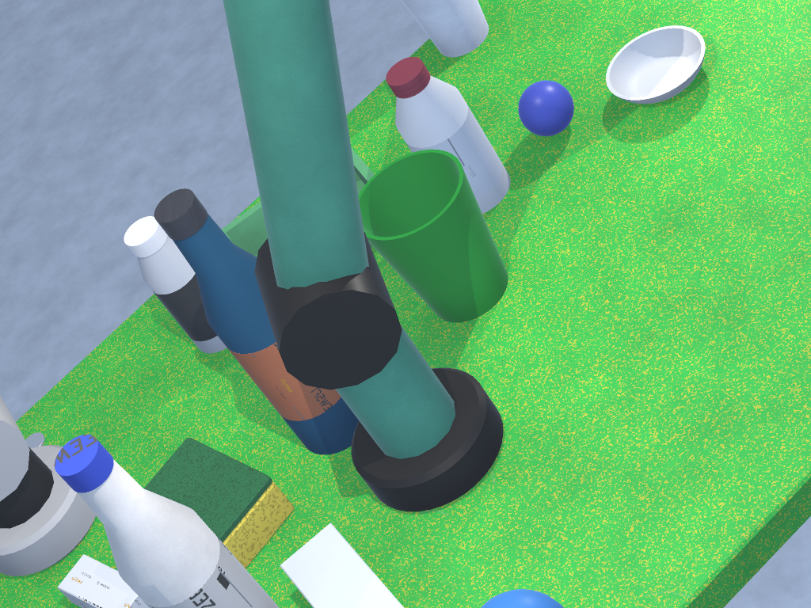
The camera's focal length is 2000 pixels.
Question: Estimate depth: the bottle near x=250, y=324. Reply in plain English.
Answer: Estimated at 1.33 meters.

Question: Where along the depth axis is the spot at pixel x=456, y=400, counting from the camera? Reply in plain English.
Answer: It's about 1.34 meters away.

Question: Guess how far the bowl near x=656, y=65 is from the lens. Reply in plain English.
Answer: About 1.53 meters from the camera.

Question: Compute the norm of the vector from the bottle near x=250, y=324 to the bowl near x=656, y=65. Reply in plain English.
Answer: The distance is about 0.41 meters.

Question: Could you work out the distance between the box near x=98, y=587 and the spot at pixel x=456, y=400? Reply in plain English.
Answer: Around 0.29 meters, point to point.

